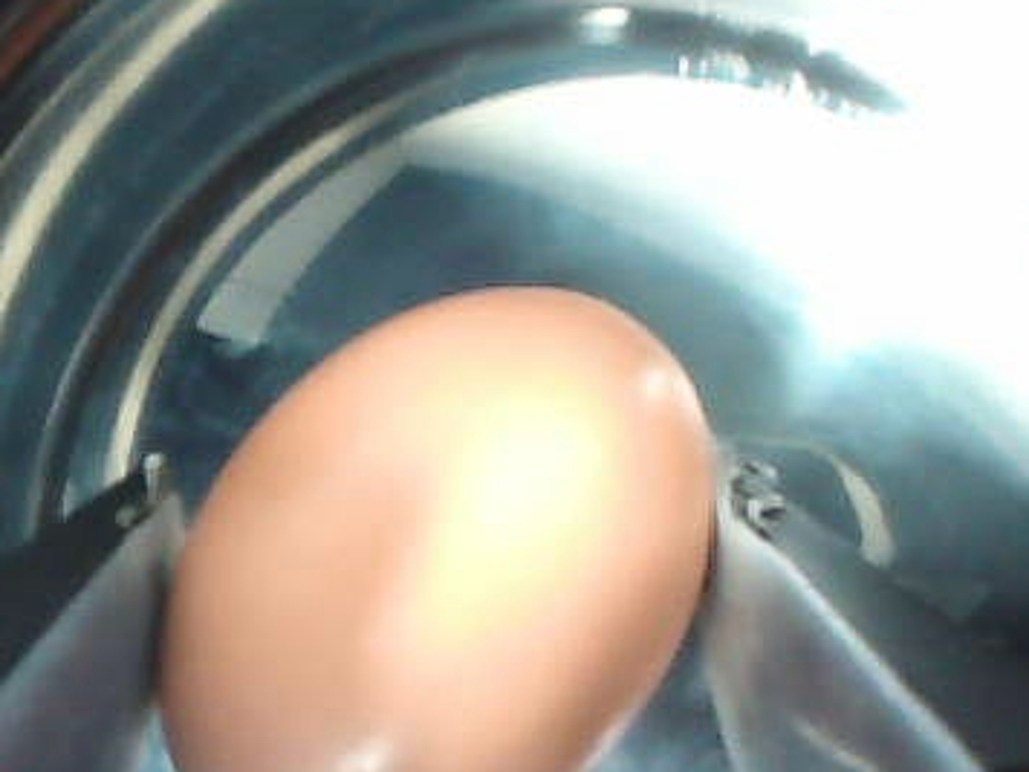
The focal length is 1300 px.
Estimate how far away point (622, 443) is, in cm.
11.1
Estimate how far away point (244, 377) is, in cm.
18.2
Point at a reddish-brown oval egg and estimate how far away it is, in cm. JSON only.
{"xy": [443, 565], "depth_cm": 10.3}
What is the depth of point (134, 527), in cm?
11.8
